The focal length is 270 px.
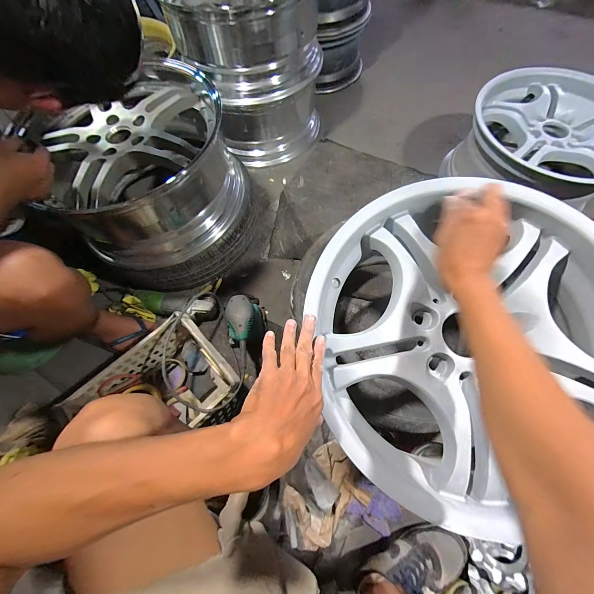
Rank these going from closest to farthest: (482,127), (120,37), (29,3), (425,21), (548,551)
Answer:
(548,551)
(29,3)
(120,37)
(482,127)
(425,21)

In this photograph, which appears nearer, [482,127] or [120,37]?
[120,37]

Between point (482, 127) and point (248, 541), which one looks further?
point (482, 127)

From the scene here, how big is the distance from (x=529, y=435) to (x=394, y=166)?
40.50 inches

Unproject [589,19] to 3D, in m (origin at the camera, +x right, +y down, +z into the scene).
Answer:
(1.442, -1.369, 1.340)

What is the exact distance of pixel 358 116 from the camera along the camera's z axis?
117.5 centimetres

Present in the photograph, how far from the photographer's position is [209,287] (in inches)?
34.24

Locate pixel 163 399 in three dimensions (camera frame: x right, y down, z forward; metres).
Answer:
(-0.350, 0.270, 0.714)

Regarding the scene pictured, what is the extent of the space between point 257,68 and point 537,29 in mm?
1460

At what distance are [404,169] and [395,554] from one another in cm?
112.0

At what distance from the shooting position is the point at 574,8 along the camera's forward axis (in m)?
1.34

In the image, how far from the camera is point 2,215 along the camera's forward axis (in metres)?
0.49

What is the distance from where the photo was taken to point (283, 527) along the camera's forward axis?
1.975 feet

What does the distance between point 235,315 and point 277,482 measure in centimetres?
40.8

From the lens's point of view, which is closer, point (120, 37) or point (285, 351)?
point (285, 351)

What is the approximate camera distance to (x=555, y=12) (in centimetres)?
137.2

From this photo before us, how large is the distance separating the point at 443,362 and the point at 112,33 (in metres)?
0.65

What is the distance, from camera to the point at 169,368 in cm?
75.0

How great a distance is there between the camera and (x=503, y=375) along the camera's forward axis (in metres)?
0.26

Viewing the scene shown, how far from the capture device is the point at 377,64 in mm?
1349

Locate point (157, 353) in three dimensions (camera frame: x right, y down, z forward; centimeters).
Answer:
(-37.0, 14.9, 72.0)

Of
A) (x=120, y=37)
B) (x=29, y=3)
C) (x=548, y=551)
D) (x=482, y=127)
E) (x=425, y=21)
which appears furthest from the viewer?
(x=425, y=21)

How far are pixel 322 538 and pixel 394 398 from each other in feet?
1.10
